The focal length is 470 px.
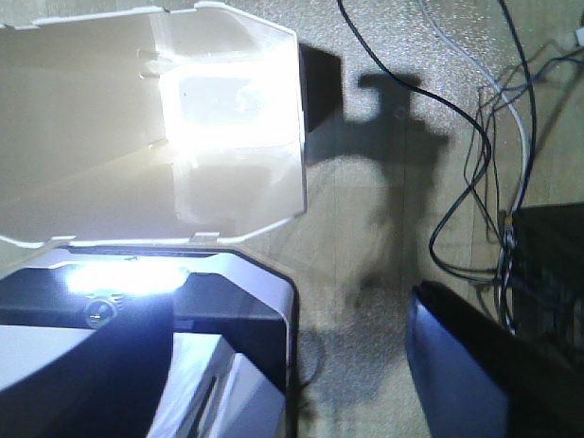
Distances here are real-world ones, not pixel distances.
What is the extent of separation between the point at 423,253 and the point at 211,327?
17.75 inches

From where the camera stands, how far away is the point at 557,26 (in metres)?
0.79

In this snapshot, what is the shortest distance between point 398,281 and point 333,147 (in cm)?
29.8

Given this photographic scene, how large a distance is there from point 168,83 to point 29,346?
1.497ft

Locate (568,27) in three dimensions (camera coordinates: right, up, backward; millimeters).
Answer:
(468, 325, -787)

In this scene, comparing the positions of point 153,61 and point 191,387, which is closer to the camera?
point 191,387

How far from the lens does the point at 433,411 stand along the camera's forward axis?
10.5 cm

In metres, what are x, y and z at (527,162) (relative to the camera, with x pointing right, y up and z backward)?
(0.424, 0.103, -0.845)

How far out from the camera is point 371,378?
1.00 m

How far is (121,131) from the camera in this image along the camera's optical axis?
0.66 metres

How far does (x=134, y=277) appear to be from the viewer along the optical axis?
0.74 m

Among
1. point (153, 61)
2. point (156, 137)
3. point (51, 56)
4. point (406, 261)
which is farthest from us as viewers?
point (406, 261)

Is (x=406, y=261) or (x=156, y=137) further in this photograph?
(x=406, y=261)

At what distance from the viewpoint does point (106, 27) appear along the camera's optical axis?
411mm

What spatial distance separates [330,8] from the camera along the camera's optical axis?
812 millimetres

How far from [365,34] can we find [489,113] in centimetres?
26.1

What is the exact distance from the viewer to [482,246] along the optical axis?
0.90 meters

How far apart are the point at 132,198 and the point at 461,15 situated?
0.62m

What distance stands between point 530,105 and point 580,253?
28.9 centimetres

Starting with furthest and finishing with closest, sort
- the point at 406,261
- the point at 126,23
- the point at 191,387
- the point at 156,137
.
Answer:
1. the point at 406,261
2. the point at 156,137
3. the point at 191,387
4. the point at 126,23

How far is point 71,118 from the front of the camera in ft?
1.77

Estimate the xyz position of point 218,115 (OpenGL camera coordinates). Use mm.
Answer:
(-133, 185, -835)

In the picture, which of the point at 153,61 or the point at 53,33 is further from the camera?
the point at 153,61
